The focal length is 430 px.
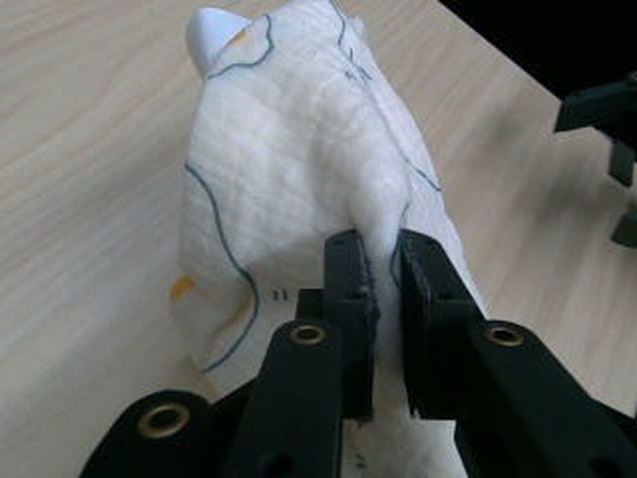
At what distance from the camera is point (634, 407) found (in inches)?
9.28

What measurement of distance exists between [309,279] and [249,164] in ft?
0.116

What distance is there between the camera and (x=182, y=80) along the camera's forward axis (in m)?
0.240

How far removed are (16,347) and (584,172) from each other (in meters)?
0.361

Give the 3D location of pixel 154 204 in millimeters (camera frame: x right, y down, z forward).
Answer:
(-76, -16, 205)

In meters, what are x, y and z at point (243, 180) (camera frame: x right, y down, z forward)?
(-0.019, -0.015, 0.113)

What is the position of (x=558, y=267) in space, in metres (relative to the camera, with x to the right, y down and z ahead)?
(0.153, 0.018, 0.266)

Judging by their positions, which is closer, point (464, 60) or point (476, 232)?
point (476, 232)

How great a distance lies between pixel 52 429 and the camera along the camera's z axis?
15.6cm

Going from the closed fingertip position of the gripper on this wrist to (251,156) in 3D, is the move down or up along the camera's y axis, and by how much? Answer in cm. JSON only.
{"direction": "up", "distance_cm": 2.9}

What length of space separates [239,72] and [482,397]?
0.096m

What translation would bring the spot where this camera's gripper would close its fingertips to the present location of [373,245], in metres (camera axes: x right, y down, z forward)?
(-0.003, -0.006, -0.014)

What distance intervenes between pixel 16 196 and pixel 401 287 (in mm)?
172

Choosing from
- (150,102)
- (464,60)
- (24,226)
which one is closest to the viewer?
(24,226)

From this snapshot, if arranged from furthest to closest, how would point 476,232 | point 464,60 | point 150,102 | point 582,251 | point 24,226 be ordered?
1. point 464,60
2. point 582,251
3. point 476,232
4. point 150,102
5. point 24,226

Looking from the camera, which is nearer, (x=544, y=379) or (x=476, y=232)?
(x=544, y=379)

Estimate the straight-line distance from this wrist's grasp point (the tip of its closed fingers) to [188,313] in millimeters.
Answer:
72

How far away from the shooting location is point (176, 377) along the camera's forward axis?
17.5 cm

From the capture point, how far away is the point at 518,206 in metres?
0.279

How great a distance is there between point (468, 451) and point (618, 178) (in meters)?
0.341

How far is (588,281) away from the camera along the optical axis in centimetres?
26.8

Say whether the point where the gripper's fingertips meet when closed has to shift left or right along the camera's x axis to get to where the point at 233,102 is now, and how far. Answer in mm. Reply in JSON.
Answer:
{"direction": "left", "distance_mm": 37}

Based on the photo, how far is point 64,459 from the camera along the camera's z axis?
0.153 meters

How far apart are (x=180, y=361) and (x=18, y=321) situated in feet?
0.197

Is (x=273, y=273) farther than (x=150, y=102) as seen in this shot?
No

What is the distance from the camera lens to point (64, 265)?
7.10 inches

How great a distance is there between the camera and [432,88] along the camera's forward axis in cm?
30.5
